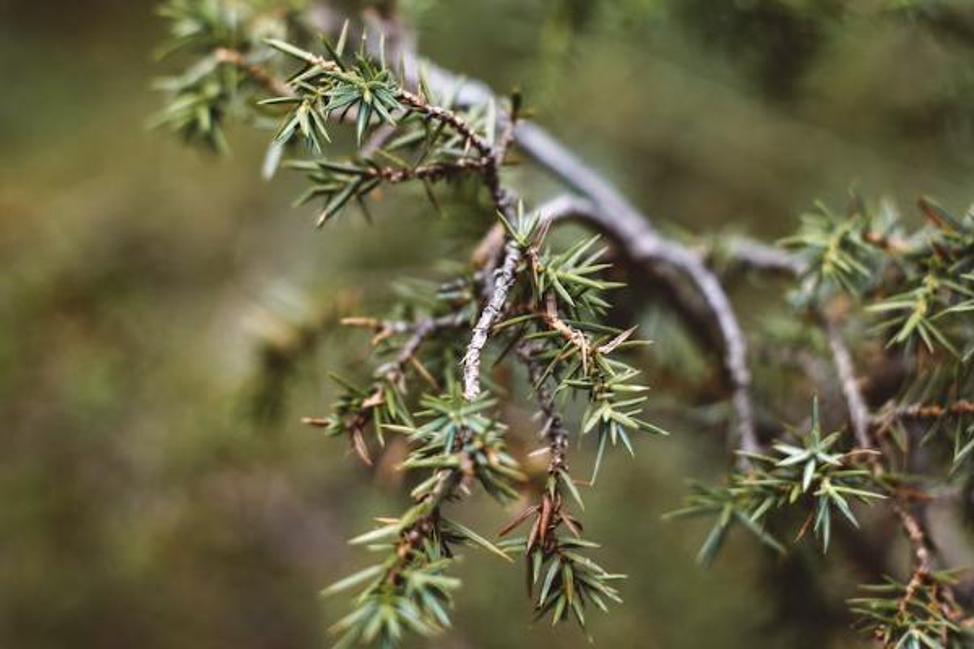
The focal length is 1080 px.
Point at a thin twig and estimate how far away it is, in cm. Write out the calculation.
Position in the image: (489, 320)
Endpoints: (463, 395), (515, 242)
Size in pixels = sqrt((515 - 463)**2 + (395 - 242)**2) = 162 px
Physical size ~ 3.1 cm
Depth = focal length * physical size / size in pixels = 1080 * 3.1 / 162 = 20.7 cm
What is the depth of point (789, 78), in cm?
35.6
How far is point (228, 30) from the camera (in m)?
0.276
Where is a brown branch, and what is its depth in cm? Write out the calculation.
Position in the image: (677, 257)
Endpoints: (534, 127), (758, 448)
Size in pixels = sqrt((758 - 534)**2 + (448 - 127)**2) = 391 px
Physical size ~ 10.4 cm
Depth = focal length * physical size / size in pixels = 1080 * 10.4 / 391 = 28.7 cm
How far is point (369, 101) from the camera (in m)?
0.210
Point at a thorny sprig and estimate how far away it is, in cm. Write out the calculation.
Position in the image: (786, 490)
Endpoints: (669, 516), (872, 451)
Size in pixels = sqrt((872 - 669)**2 + (516 - 451)**2) = 213 px
Physical size ~ 4.5 cm
Depth = focal length * physical size / size in pixels = 1080 * 4.5 / 213 = 22.8 cm
